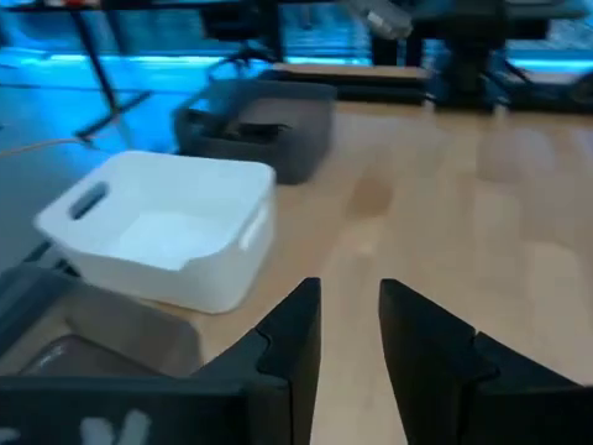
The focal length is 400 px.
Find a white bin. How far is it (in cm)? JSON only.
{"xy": [169, 241], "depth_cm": 44.2}
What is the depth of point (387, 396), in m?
0.292
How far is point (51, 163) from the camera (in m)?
2.426
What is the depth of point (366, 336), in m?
0.333
